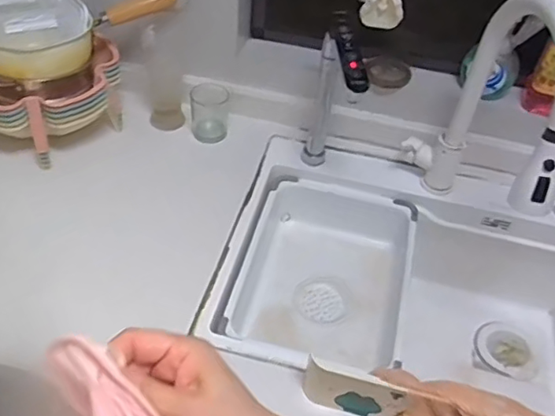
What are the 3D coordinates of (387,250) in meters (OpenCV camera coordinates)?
(0.196, 0.077, 1.036)

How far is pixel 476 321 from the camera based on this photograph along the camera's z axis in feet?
3.48

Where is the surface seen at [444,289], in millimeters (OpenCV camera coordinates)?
(303, 150, 1058)

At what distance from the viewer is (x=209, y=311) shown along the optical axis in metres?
0.78

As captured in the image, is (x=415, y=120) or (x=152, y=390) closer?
(x=152, y=390)

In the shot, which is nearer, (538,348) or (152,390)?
(152,390)

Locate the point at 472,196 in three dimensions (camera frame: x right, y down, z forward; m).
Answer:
(0.332, -0.018, 0.994)

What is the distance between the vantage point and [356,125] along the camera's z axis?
1.02 m

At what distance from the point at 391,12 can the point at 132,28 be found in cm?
42.9

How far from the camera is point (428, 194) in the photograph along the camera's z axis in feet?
3.25

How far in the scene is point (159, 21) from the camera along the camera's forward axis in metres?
0.95

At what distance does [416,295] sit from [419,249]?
0.09m

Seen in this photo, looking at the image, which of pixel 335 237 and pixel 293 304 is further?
pixel 335 237

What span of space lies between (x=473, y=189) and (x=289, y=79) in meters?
0.38

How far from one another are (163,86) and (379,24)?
15.17 inches

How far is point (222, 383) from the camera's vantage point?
33.1 cm

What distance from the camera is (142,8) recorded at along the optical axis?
94.3 centimetres

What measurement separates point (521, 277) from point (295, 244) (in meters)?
0.40

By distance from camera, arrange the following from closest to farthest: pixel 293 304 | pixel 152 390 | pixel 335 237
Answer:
1. pixel 152 390
2. pixel 293 304
3. pixel 335 237

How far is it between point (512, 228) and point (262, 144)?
45.4 centimetres

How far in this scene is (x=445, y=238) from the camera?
102.1 cm

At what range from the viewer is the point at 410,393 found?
63.5 centimetres

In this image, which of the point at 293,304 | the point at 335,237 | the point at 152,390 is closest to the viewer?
the point at 152,390
